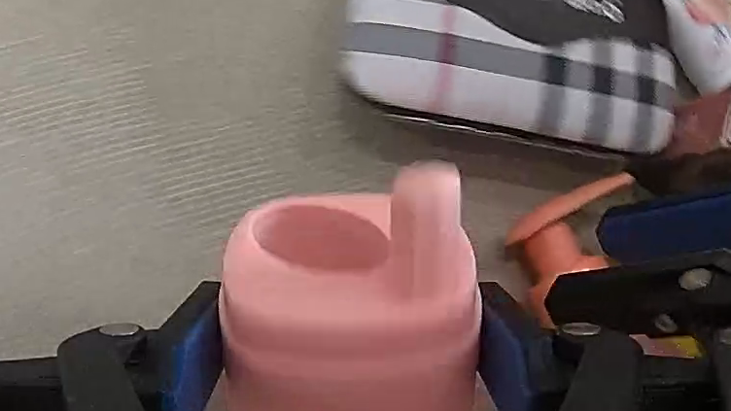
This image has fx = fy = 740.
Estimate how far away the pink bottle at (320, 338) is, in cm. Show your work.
Real size: about 4.3 cm
Opposite edges: (224, 344), (479, 330)
Apparent size = sqrt((479 - 224)^2 + (344 - 330)^2) = 255 px
Depth = focal length * real size / apparent size = 740 * 4.3 / 255 = 12.5 cm
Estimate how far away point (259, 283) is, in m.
0.123
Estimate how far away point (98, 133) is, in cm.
20.2
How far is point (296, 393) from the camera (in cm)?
11.6
